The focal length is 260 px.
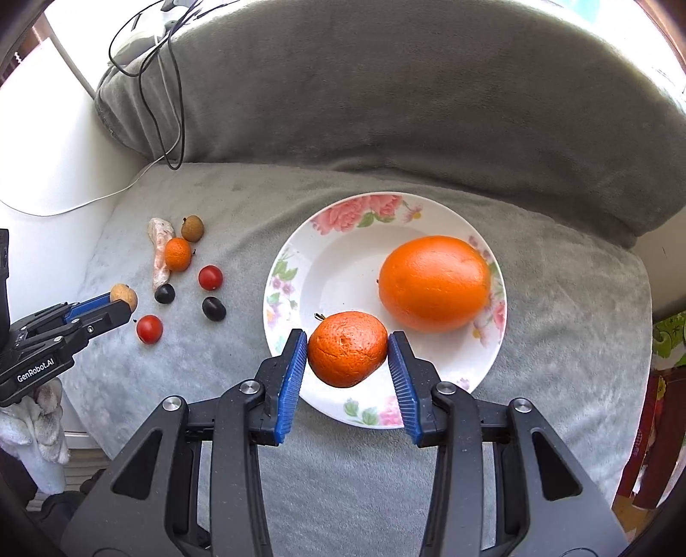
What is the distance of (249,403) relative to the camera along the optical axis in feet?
0.228

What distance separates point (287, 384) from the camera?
0.273ft

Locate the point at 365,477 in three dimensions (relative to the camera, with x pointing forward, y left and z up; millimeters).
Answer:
(155, -16, -157)

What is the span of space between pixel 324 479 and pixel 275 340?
0.391ft

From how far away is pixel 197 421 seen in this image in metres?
0.063

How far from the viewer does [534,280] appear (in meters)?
0.190

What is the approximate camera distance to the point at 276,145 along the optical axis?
290 mm

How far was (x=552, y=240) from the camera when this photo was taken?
0.653ft

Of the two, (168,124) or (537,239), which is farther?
(168,124)

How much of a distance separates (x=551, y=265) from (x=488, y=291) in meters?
0.109

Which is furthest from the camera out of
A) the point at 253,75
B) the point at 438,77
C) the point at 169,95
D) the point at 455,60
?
the point at 169,95

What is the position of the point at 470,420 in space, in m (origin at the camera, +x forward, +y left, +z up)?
(0.062, -0.037, -0.044)

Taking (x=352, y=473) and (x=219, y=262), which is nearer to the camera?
(x=352, y=473)

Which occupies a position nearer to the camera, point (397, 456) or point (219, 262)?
point (397, 456)

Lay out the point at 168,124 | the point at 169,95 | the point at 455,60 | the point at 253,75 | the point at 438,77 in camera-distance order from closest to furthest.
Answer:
the point at 455,60, the point at 438,77, the point at 253,75, the point at 169,95, the point at 168,124

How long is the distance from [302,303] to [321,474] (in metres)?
0.139

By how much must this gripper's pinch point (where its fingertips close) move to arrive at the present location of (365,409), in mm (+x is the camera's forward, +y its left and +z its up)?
(30, -13, -56)

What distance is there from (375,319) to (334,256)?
10.3 cm

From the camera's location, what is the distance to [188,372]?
0.212 meters

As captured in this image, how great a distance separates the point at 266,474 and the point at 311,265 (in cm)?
18.4

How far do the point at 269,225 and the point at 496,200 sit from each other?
0.760 feet

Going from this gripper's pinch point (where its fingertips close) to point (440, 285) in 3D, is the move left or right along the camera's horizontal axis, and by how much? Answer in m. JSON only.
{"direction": "right", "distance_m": 0.054}

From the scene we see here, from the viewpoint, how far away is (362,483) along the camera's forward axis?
0.502 feet

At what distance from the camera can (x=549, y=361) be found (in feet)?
0.537

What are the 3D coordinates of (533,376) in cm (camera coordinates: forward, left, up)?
(16.2, -15.3, -8.6)

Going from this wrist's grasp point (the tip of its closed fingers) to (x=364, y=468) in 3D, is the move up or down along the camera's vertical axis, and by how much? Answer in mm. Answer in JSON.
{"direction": "down", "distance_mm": 114}

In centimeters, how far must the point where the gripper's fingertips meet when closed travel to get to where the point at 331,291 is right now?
8.8
